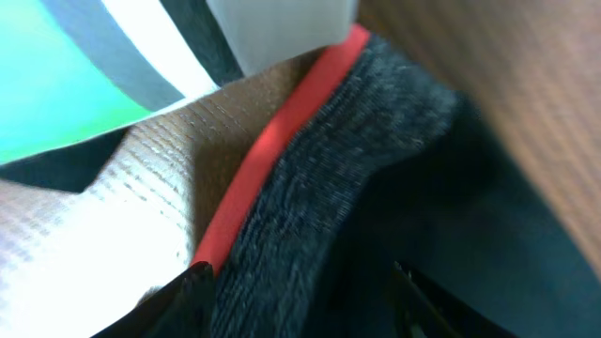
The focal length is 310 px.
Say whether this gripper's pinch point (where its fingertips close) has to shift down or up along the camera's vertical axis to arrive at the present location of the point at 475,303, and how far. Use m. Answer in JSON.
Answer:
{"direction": "down", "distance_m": 0.031}

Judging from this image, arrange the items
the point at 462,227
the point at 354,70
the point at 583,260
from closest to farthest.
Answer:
1. the point at 354,70
2. the point at 462,227
3. the point at 583,260

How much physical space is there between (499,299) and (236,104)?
154 millimetres

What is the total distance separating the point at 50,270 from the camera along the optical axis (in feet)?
0.341

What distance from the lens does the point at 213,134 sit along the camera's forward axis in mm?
110

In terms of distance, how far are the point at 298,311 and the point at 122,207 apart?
78 millimetres

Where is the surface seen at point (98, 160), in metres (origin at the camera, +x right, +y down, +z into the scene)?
(-0.069, -0.003, 0.102)

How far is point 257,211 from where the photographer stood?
4.54 inches

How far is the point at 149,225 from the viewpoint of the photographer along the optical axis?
0.359 feet

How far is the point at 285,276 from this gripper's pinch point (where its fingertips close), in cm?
2.8

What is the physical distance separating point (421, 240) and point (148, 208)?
11.1cm

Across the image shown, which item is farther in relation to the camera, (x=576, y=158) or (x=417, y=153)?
(x=576, y=158)

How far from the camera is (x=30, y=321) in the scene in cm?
10.5

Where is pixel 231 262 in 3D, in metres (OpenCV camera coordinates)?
(-0.027, 0.035, 0.115)

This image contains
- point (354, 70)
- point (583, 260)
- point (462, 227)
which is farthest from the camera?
point (583, 260)

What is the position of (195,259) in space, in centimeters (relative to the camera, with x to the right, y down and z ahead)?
(-4.0, 3.3, 11.3)

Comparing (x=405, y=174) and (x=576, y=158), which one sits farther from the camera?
(x=576, y=158)

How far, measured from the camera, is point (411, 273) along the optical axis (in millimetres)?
81

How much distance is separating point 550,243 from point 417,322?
0.123 m

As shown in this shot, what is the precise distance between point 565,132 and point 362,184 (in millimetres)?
109

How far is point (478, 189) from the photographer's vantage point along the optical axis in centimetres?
13.8

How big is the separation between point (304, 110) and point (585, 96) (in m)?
0.141

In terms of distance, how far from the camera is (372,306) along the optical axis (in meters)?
0.132

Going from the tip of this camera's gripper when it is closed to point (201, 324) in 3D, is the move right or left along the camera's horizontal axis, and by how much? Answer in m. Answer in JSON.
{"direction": "left", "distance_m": 0.028}

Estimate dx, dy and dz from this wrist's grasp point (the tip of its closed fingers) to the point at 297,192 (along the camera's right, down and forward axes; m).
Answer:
(-0.001, -0.025, 0.023)

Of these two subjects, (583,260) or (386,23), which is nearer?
(386,23)

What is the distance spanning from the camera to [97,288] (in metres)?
0.108
